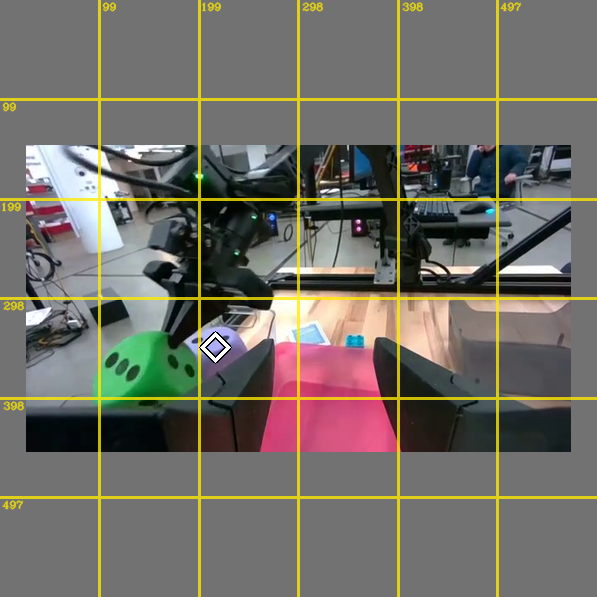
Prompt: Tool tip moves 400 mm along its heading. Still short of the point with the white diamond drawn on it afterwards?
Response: No

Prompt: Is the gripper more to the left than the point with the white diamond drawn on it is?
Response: No

